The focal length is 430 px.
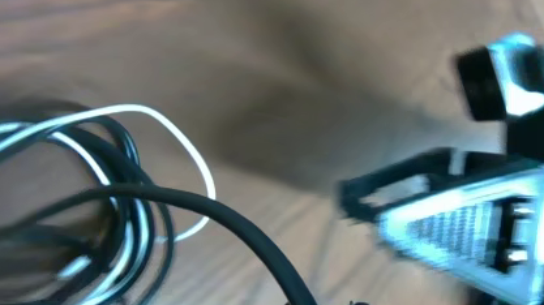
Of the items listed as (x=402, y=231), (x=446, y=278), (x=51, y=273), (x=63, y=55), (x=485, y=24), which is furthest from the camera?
(x=485, y=24)

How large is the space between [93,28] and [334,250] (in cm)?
22.5

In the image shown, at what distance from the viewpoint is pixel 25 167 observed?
0.236 m

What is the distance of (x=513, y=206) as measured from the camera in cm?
16.8

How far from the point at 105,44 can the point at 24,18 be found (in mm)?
41

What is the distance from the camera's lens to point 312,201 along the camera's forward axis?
13.07 inches

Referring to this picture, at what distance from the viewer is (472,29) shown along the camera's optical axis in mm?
572

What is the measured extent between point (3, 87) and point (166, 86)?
8.6 centimetres

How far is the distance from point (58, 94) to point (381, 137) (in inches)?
10.46

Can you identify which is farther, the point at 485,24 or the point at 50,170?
the point at 485,24

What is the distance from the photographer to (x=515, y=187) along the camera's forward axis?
0.164 metres

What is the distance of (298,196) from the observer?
32.6 cm

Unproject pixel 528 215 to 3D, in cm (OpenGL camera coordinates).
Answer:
(10.9, -2.7, -16.5)

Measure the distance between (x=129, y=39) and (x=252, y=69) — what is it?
3.49 inches

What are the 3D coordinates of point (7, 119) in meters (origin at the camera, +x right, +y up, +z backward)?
(-0.134, 0.016, -0.238)

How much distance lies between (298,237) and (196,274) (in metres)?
0.083

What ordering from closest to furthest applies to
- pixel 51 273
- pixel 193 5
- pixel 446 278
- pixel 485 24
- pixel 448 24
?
pixel 51 273 → pixel 193 5 → pixel 446 278 → pixel 448 24 → pixel 485 24

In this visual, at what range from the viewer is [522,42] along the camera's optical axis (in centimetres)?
19.6

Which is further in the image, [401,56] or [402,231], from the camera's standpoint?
[401,56]

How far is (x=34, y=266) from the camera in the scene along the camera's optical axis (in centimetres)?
22.4

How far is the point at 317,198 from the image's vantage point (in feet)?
1.103

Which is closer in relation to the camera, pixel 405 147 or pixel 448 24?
pixel 405 147

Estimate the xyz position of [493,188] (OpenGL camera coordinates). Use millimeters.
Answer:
(92, -15, -165)
